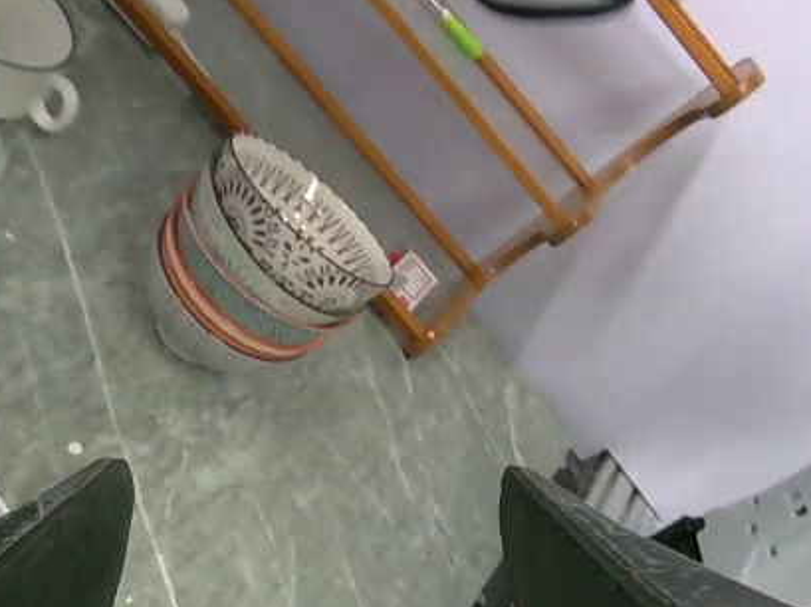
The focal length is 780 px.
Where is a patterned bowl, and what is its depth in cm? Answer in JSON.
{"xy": [304, 262], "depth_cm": 37.1}
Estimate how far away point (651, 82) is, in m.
0.648
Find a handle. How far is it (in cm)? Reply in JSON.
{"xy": [70, 104], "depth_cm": 45.3}
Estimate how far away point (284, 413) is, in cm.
50.5
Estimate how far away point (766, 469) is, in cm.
73.7
